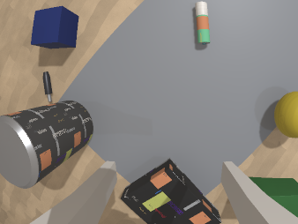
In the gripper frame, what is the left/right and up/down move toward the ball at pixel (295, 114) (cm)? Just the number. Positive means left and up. (-13.7, +3.1)
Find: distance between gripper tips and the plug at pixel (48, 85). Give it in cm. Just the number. 19.8
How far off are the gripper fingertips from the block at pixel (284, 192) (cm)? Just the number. 17.3
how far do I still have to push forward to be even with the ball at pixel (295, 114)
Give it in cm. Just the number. 4.6
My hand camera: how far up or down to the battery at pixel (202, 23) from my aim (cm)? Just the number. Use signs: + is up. +13.1
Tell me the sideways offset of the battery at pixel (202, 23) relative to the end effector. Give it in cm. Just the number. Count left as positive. -3.8
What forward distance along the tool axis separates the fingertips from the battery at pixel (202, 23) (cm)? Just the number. 8.5
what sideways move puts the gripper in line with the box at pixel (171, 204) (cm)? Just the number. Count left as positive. -0.4
